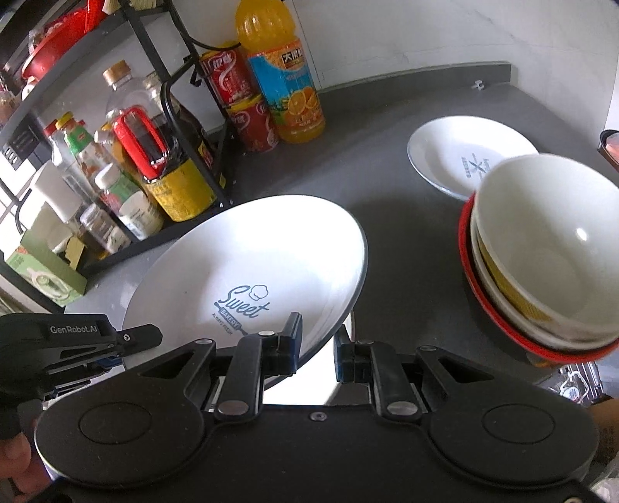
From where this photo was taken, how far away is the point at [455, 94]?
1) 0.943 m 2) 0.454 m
2)
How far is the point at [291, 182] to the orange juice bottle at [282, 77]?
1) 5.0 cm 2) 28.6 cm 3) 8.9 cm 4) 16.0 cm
4)
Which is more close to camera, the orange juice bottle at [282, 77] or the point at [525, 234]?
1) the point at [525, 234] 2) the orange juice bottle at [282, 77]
1)
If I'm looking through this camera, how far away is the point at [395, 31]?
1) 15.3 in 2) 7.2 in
1)
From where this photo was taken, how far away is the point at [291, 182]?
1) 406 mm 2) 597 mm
1)
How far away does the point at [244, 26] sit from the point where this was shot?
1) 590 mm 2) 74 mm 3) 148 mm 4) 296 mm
4)
